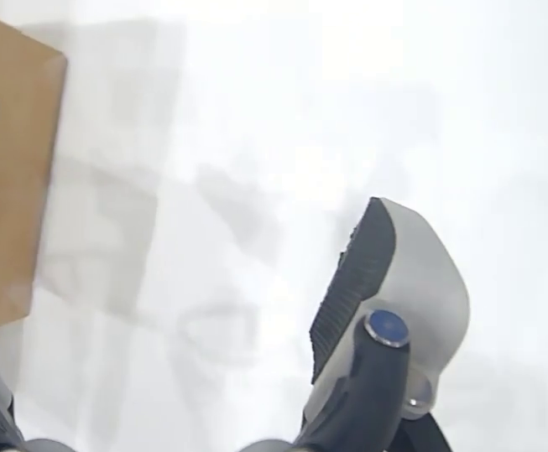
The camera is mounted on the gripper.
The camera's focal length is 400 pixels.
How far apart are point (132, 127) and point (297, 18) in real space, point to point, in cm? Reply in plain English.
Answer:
Measured point to point, point (132, 127) and point (297, 18) are 14.2 cm apart.
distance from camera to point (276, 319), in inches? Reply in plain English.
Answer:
The camera is separated from point (276, 319) by 11.1 in.
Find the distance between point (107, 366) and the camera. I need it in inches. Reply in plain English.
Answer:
The distance from the camera to point (107, 366) is 12.4 in.
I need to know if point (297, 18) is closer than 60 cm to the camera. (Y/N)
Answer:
Y
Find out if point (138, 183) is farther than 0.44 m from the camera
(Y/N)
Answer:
N
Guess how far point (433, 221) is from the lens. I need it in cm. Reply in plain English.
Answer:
Looking through the camera, point (433, 221) is about 25.5 cm away.
